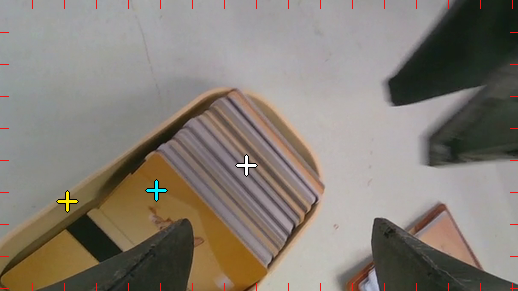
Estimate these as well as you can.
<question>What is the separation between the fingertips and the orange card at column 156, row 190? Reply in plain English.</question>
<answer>The fingertips are 7.8 centimeters from the orange card at column 156, row 190.</answer>
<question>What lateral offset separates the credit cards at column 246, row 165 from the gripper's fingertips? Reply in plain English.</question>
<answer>Looks like 2.1 centimeters left.</answer>
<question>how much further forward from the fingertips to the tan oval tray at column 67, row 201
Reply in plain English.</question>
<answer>2.1 centimeters along the approach axis.</answer>
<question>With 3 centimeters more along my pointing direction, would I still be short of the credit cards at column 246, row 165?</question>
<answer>yes</answer>
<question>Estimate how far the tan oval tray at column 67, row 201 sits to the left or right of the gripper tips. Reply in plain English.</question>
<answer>That's 10.0 centimeters left.</answer>
